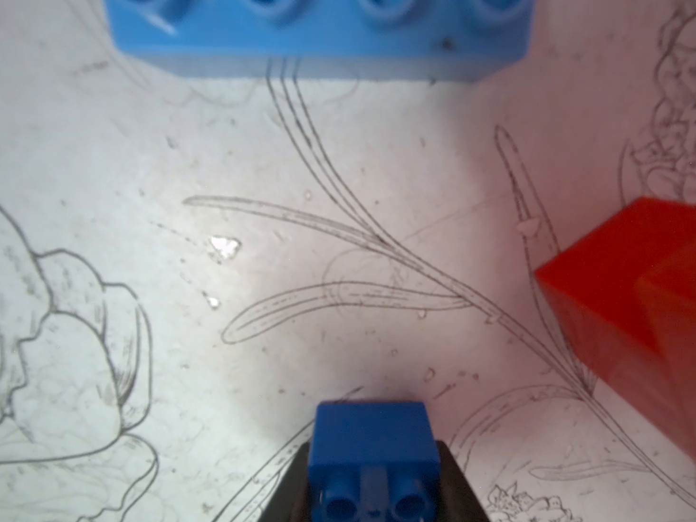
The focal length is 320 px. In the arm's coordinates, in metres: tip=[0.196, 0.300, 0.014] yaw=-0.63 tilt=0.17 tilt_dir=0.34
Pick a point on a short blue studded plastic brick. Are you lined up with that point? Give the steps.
Short blue studded plastic brick: at (373, 439)
Where the gripper would land: (373, 462)
Offset right in the picture ≈ -0.001 m
Offset up in the picture ≈ 0.015 m
Picture right, in the arm's axes = (cos(yaw), sin(yaw)) = (cos(-0.63), sin(-0.63)) = (0.808, -0.589)
Picture up, in the arm's axes = (-sin(yaw), cos(yaw)) = (0.589, 0.808)
Move = offset right * picture right + offset up * picture up = -0.001 * (0.808, -0.589) + 0.015 * (0.589, 0.808) = (0.008, 0.013) m
New position = tip + move = (0.196, 0.300) + (0.008, 0.013) = (0.204, 0.313) m
Distance to move = sqrt(0.008^2 + 0.013^2) = 0.015 m
Lined up (within 0.02 m)? 0.015 < 0.02, so yes
